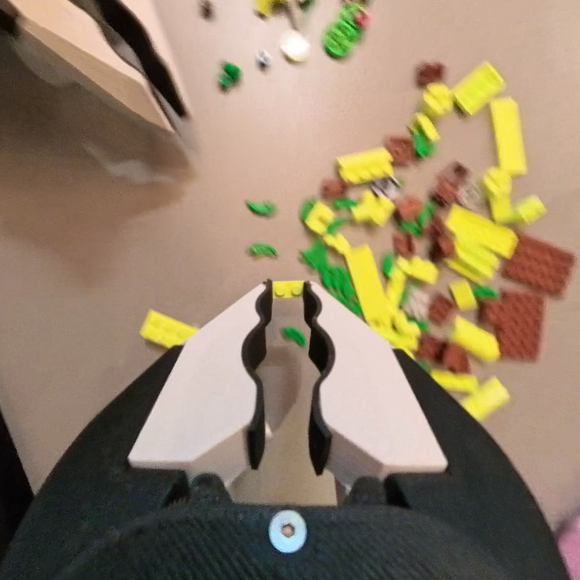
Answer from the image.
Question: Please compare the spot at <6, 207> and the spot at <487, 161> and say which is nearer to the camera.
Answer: the spot at <6, 207>

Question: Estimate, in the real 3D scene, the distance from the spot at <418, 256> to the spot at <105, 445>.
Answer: 20.4 cm

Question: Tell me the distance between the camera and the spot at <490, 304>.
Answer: 20.8 cm

